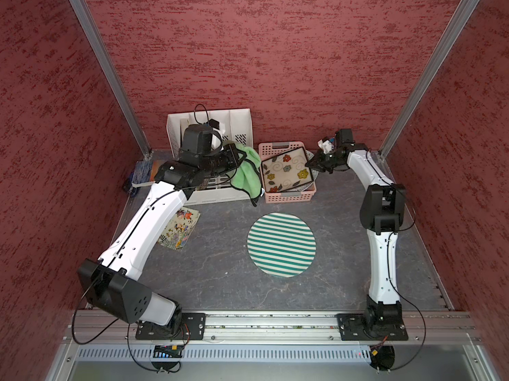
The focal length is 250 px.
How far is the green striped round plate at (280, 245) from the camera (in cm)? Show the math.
Edge pixels: (245, 245), (316, 245)
Physical size ≈ 26.3 cm
Apparent size = 316 − 245 = 71 px
Distance = focal length × physical size / apparent size = 250 × 26.3 / 71 = 92.6 cm
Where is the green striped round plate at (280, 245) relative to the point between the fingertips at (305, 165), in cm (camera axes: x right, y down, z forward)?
-11.9, 30.0, -12.4
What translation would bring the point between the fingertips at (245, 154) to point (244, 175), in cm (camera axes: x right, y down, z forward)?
-0.3, 6.1, 2.3
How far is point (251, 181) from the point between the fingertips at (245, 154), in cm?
8.5
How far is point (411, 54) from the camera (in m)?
0.901
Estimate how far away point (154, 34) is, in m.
0.844
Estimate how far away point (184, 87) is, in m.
1.003
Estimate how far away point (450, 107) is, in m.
0.853
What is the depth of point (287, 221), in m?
0.984
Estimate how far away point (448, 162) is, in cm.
86.4
